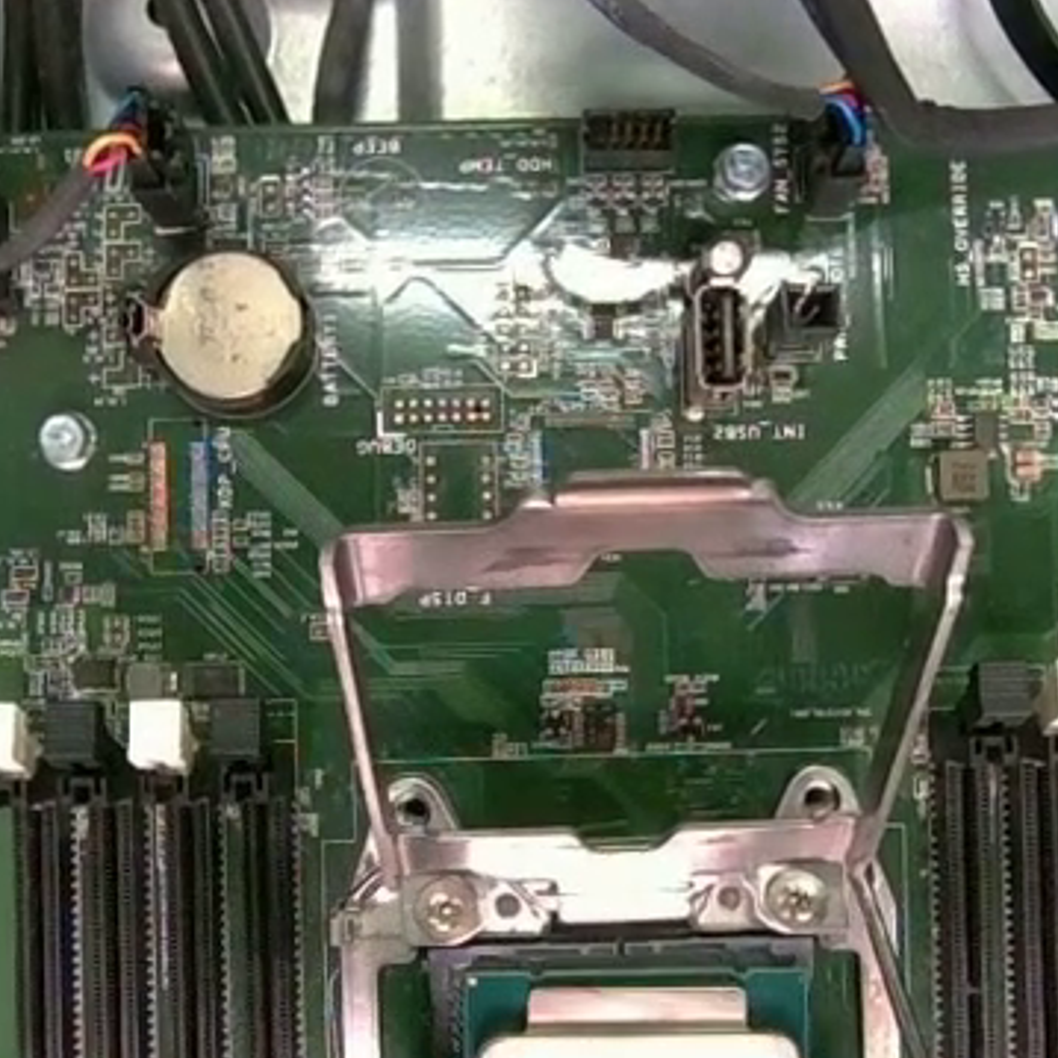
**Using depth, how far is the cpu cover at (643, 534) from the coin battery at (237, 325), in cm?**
The distance separating the cpu cover and the coin battery is roughly 7.6 centimeters.

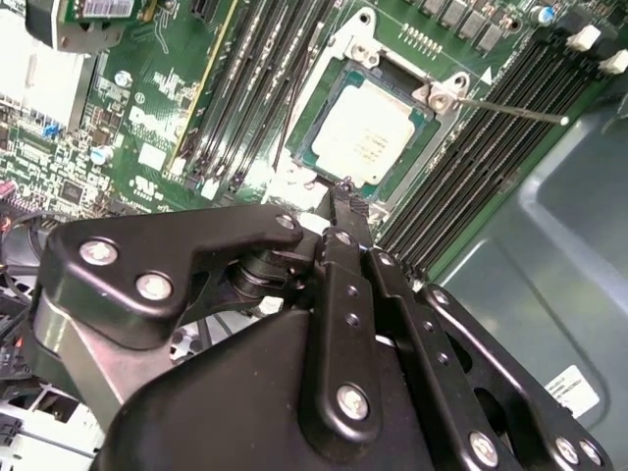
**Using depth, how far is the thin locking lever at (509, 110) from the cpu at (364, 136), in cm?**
The distance separating the thin locking lever and the cpu is roughly 6.9 centimeters.

